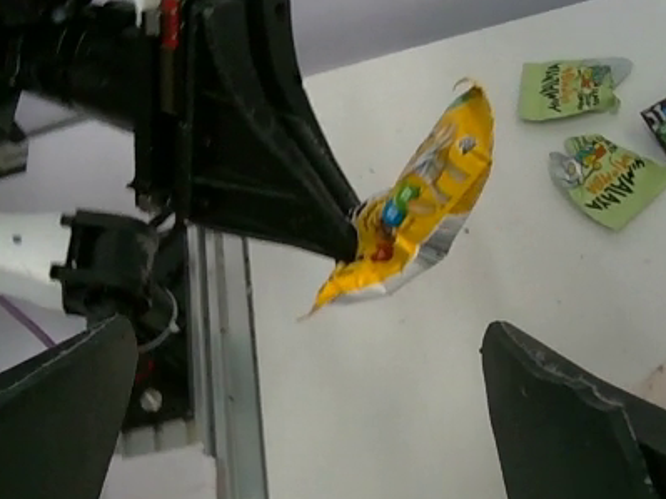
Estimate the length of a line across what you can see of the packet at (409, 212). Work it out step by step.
True size ≈ 3.3 cm
Opposite edges: (386, 192), (450, 248)
Size in pixels = √((450 - 386)² + (248 - 192)²) = 85 px
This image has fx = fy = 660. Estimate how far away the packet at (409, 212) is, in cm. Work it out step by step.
Depth = focal length · true size / size in pixels = 660 · 3.3 / 85 = 25.6 cm
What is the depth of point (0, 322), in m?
0.679
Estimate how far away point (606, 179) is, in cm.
58.3
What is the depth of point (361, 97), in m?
0.717
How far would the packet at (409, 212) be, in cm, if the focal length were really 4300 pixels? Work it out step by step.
Depth = focal length · true size / size in pixels = 4300 · 3.3 / 85 = 166.9 cm
